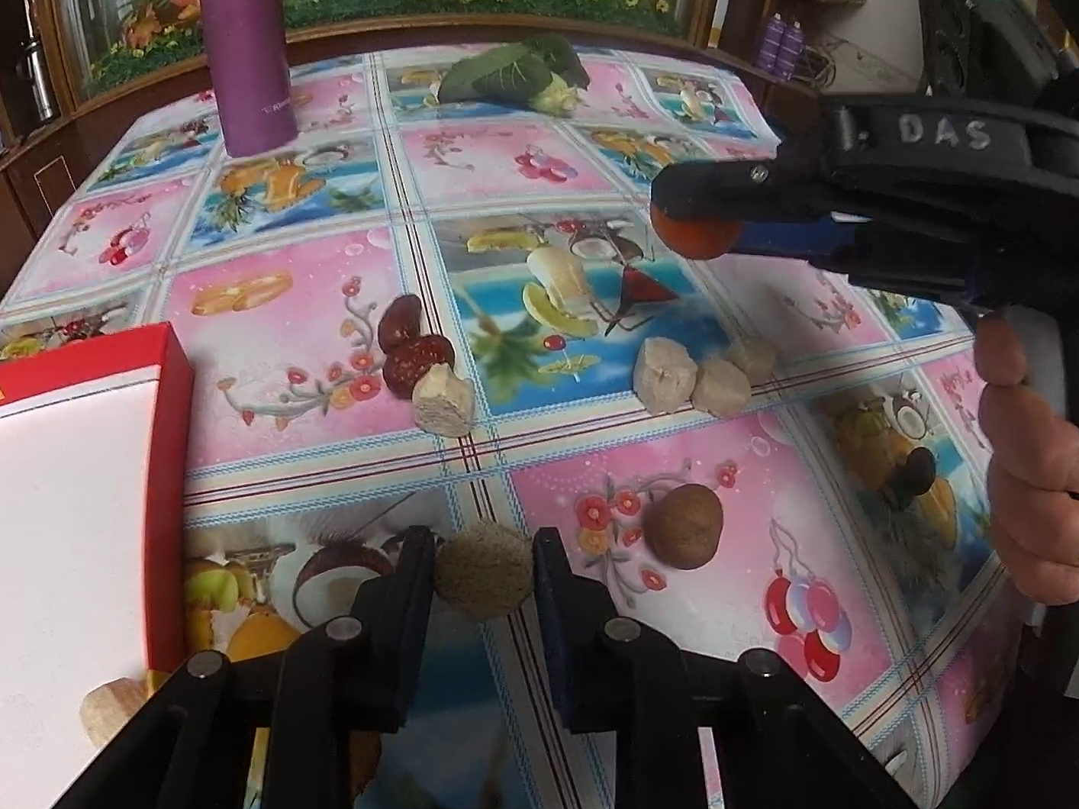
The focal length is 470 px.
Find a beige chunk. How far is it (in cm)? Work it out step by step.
Position in the image: (442, 401)
Edges: (443, 362), (443, 436)
Span in the image = 436 - 362 = 74 px
Real span ≈ 2.6 cm
Distance from the camera = focal length * real span / span in the image = 470 * 2.6 / 74 = 16.5 cm
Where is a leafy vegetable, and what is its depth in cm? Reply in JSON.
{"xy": [511, 77], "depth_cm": 33.7}
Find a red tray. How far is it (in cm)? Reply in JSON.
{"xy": [172, 436], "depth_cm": 13.9}
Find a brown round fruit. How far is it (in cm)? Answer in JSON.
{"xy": [683, 535], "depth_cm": 12.7}
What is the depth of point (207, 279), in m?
0.21
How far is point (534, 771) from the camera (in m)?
0.10
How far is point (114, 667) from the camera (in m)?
0.10
